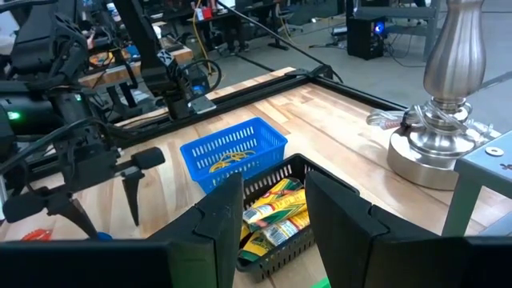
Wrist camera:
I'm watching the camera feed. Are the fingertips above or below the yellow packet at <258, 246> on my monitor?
above
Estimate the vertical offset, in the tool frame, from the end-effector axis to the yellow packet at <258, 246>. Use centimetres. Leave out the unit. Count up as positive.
-15.5
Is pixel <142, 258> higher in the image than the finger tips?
no
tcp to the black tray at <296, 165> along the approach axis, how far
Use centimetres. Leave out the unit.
23.7
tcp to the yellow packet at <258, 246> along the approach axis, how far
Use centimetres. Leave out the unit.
13.6
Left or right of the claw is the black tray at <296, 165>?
right
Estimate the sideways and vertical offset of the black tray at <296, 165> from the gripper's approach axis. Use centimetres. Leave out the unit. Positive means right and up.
(4.8, -10.2)
